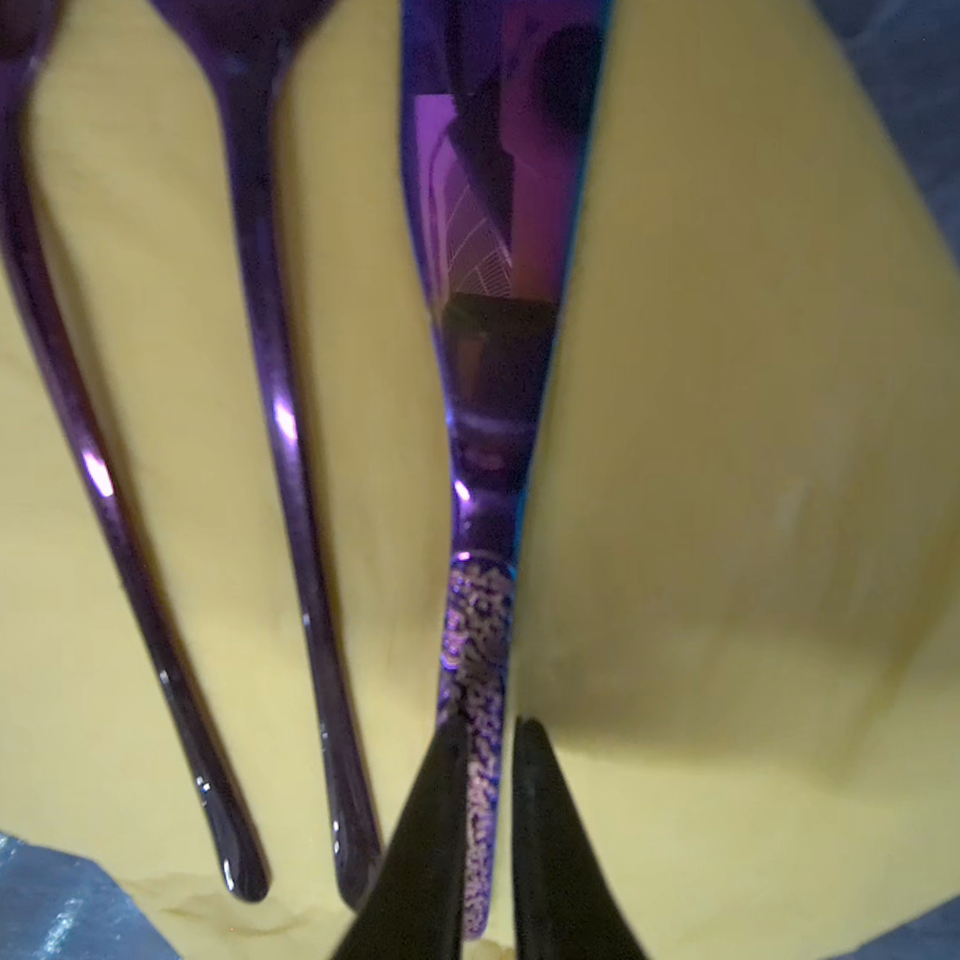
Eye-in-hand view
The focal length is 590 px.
Keeping the gripper fixed, to line up with it the fork at (276, 351) would have to be pushed in this view to the right.
The purple spoon at (49, 351), as compared with the fork at (276, 351), is found further to the left in the image.
Since the knife at (488, 351) won't move, the fork at (276, 351) must go to the right in the image to meet it.
